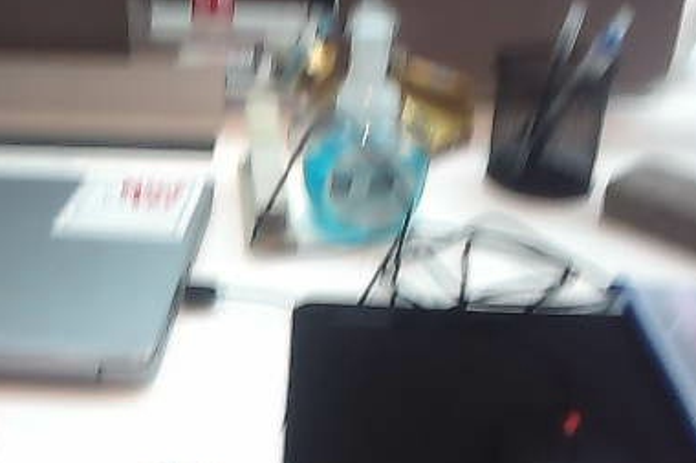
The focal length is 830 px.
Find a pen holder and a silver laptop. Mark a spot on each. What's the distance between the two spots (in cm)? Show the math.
Pen holder: pixel (541, 150), depth ≈ 63.6 cm
Silver laptop: pixel (74, 279), depth ≈ 50.5 cm
Offset in the image plane ≈ 33.6 cm
Depth offset = 63.6 − 50.5 = 13.1 cm
Distance = √(offset in the image plane² + depth offset²) = √(33.6² + 13.1²) = 36.1 cm
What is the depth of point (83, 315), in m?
0.470
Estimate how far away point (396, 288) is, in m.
0.529
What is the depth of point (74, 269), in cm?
51.4
